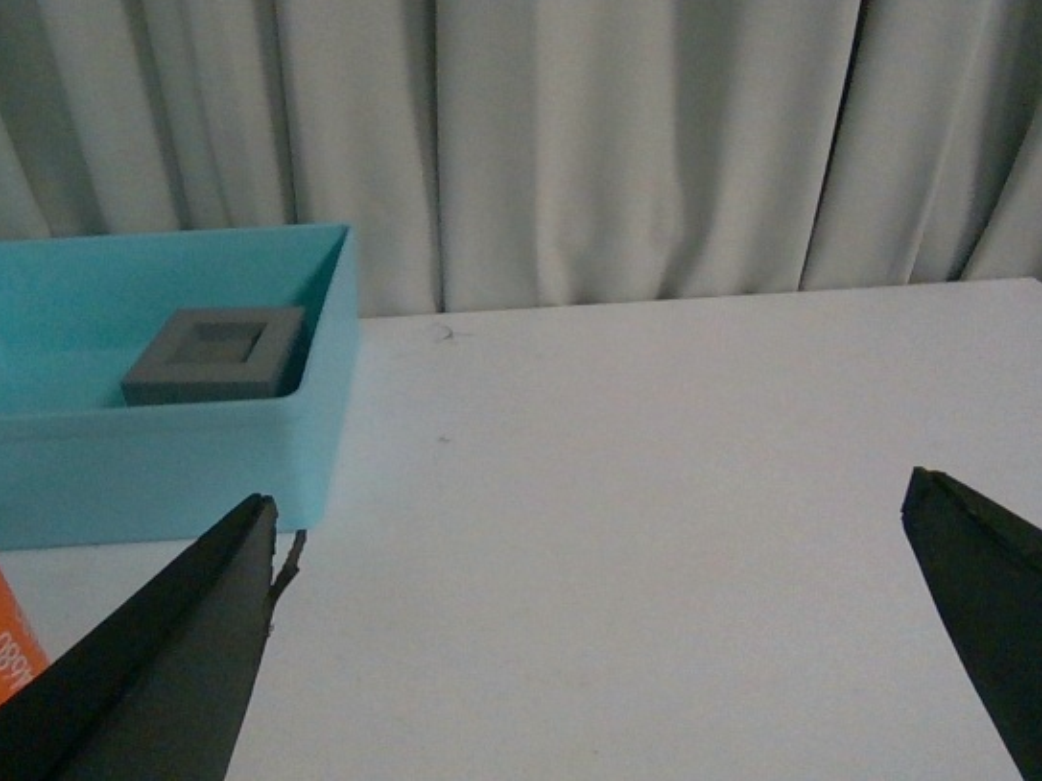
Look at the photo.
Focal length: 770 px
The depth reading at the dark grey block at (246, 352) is 48.4 cm.
